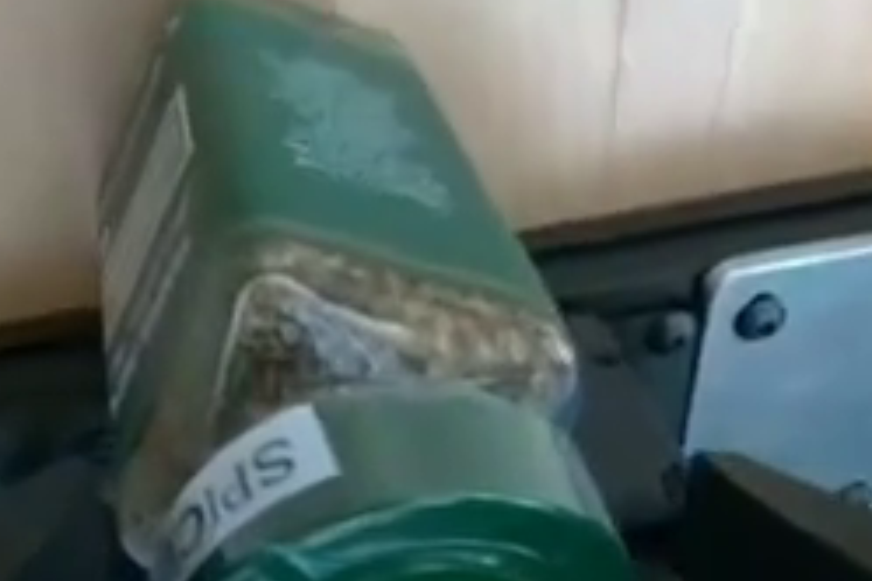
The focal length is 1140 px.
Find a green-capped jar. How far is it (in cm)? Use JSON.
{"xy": [334, 393], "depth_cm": 10.3}
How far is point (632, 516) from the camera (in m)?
0.156
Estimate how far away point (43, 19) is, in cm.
17.3
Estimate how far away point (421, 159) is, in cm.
14.3
